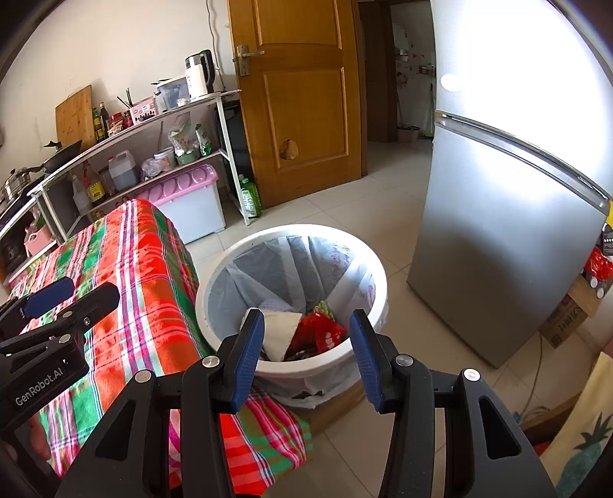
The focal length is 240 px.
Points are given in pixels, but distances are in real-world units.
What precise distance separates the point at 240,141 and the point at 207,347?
4.063ft

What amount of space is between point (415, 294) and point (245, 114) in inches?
45.37

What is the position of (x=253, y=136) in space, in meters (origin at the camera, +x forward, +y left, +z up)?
(1.112, 0.275, 0.645)

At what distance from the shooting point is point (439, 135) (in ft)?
1.50

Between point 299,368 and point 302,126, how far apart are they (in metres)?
1.32

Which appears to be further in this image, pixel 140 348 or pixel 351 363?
pixel 351 363

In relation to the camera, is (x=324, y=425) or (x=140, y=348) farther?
(x=324, y=425)

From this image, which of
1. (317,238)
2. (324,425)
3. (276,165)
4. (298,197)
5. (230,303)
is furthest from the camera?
(298,197)

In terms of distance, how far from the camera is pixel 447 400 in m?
0.06

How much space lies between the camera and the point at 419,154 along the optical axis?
6.999 feet

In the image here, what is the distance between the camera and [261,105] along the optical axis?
1.03 meters

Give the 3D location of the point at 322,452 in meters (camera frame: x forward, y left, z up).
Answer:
(0.467, -0.045, -0.513)

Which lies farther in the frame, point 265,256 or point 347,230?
point 347,230

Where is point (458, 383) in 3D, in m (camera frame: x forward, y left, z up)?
(0.062, -0.054, -0.044)

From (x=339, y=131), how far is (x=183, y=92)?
95.9cm

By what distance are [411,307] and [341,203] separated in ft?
2.62

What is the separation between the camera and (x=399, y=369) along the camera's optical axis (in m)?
0.07

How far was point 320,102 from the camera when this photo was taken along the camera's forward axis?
115.9cm

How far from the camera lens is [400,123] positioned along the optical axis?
2515 millimetres

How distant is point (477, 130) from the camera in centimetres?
35.5

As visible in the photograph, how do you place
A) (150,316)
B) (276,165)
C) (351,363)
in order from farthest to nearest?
(276,165) > (351,363) > (150,316)

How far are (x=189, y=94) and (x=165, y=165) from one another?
43.1cm

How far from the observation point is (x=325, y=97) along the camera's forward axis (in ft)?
3.78
